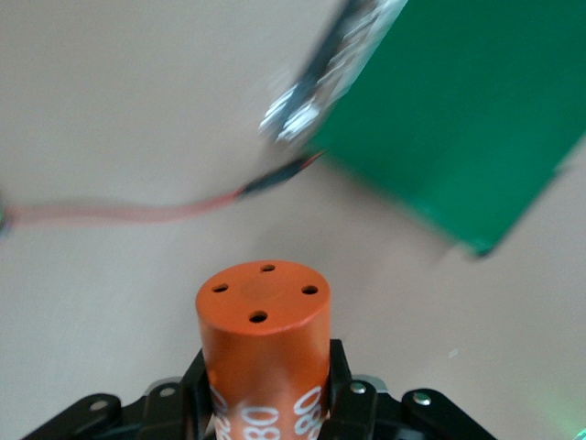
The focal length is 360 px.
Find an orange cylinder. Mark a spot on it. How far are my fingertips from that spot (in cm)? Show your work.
Where the fingertips would meet: at (273, 358), depth: about 16.4 cm
Orange cylinder: at (263, 311), depth: about 11.3 cm
Ahead = object depth - fingertip depth = 11.3 - 16.4 = -5.1 cm
Right of the fingertips: about 0.0 cm
Down from the fingertips: about -3.4 cm
Straight-line distance = sqrt(ahead^2 + right^2 + down^2) = sqrt((-5.1)^2 + 0.0^2 + (-3.4)^2) = 6.1 cm
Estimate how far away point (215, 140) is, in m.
0.279
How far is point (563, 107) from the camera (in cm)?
21.4
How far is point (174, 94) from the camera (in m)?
0.267
